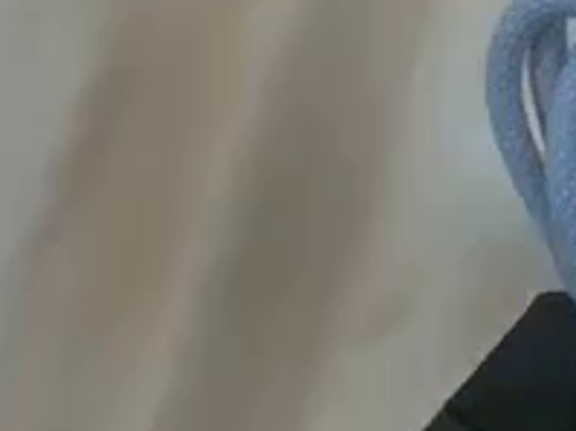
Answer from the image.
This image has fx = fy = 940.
the camera and the surface at [293, 53] less than 10 centimeters apart?
No.

the camera and the surface at [143, 143] less than 13 centimeters apart?
No.

the camera and the surface at [256, 293] less than 20 centimeters apart?
No.

